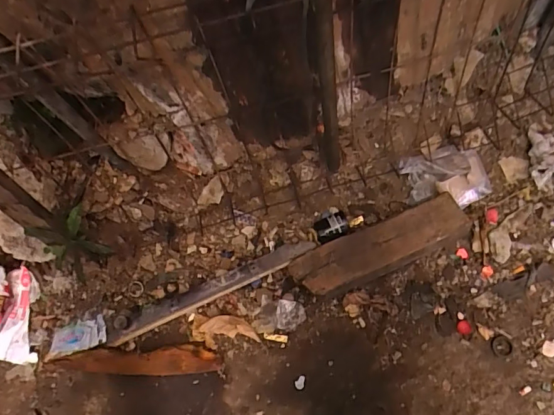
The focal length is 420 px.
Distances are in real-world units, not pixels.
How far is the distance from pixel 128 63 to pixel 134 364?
0.695 meters

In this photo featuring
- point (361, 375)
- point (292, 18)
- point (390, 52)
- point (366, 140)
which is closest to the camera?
point (292, 18)

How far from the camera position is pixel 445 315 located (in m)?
1.035

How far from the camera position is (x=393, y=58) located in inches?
34.95

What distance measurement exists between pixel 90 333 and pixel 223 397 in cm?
37.2

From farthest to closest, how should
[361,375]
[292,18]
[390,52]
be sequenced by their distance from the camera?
1. [361,375]
2. [390,52]
3. [292,18]

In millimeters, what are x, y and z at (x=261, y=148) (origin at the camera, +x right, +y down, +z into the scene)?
(-38, -145, 1042)

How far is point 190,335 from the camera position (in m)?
1.074

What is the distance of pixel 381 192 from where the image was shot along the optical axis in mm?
1171

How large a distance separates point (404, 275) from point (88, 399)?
0.839 m

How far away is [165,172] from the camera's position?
1.106m

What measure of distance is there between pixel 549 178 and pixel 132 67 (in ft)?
3.460

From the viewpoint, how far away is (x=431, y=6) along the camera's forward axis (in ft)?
2.594

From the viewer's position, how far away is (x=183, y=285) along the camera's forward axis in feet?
3.667

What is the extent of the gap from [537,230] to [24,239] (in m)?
1.319

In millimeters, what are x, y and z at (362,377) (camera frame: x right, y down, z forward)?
(204, 404, 1002)

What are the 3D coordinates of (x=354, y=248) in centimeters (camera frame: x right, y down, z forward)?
(19.4, 10.2, 105.2)

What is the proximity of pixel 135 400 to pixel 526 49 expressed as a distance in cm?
129.1

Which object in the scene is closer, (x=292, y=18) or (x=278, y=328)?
(x=292, y=18)

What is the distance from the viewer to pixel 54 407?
3.426ft

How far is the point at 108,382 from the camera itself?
1049 millimetres

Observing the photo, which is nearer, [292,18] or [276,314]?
[292,18]

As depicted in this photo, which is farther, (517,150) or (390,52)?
(517,150)
